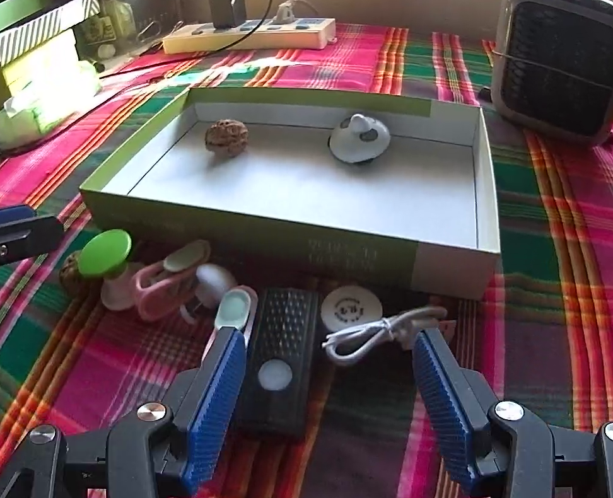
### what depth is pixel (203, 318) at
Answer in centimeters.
18.9 centimeters

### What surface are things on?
A colorful plaid tablecloth

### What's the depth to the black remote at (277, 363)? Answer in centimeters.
14.6 centimeters

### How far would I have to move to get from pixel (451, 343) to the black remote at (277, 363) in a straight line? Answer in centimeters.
8.2 centimeters

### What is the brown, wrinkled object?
A walnut

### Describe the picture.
Blue-padded gripper fingers reach toward a black device and other small items beside an open box holding a walnut and a small white object, all on a plaid cloth.

